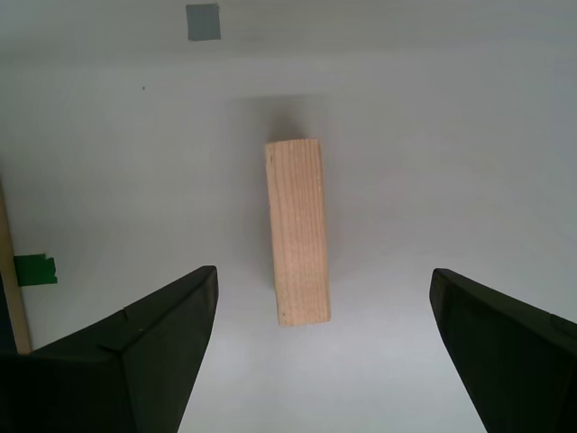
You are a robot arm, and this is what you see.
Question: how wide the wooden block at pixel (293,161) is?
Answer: 1.4in

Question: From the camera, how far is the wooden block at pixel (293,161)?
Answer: 8.7in

